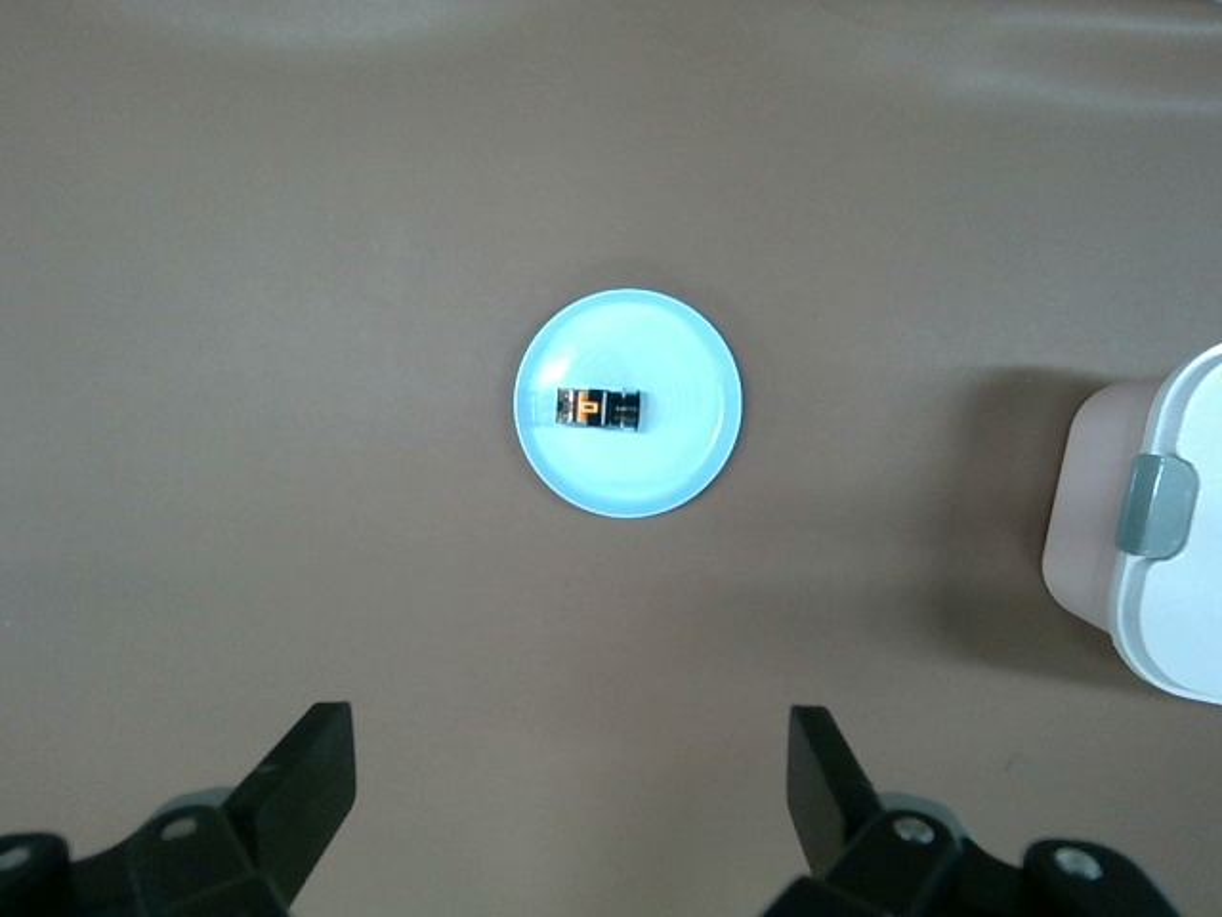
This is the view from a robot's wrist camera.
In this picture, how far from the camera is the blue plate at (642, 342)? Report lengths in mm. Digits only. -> 614
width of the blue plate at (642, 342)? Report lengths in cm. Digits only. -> 18.6
